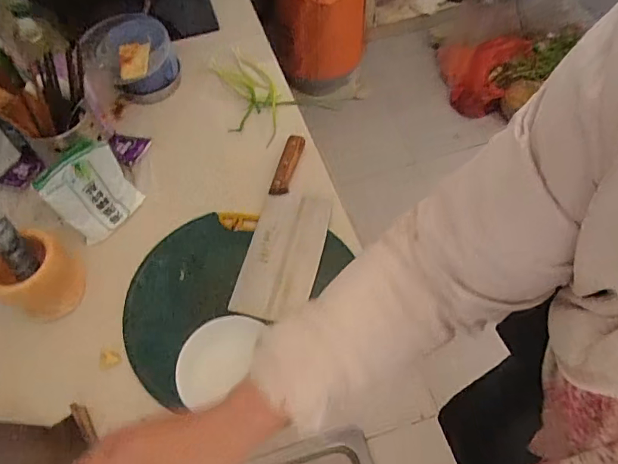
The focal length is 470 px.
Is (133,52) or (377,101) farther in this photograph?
(377,101)

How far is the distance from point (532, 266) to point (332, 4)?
1341mm

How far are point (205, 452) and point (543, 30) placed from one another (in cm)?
191.1

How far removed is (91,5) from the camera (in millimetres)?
983

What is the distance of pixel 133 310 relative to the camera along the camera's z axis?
655 mm

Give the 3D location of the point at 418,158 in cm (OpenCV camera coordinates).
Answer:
(39.2, -26.5, 172.8)

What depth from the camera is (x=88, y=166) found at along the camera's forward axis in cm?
66.3

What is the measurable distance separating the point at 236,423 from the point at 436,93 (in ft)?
5.508

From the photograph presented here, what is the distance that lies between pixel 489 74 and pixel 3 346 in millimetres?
1684

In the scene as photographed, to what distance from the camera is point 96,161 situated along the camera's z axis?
666 mm

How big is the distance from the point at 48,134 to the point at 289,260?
0.367m

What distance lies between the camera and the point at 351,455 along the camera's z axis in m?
0.549

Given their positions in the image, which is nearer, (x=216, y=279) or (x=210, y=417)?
(x=210, y=417)

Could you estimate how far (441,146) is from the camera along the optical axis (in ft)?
5.679

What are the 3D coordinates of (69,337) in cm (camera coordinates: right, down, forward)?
(-33.5, 14.8, 64.5)

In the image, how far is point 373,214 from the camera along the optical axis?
1.711m

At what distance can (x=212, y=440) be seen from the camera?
344mm

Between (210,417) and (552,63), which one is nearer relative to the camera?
(210,417)

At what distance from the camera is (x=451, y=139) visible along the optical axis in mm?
1737

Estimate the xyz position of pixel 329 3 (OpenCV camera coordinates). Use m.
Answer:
(0.060, -0.688, 1.430)

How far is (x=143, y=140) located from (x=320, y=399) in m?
0.595

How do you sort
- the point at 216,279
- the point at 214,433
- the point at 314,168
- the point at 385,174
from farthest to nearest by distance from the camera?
the point at 385,174, the point at 314,168, the point at 216,279, the point at 214,433

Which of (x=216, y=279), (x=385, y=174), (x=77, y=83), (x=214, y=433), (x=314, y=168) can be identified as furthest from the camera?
(x=385, y=174)
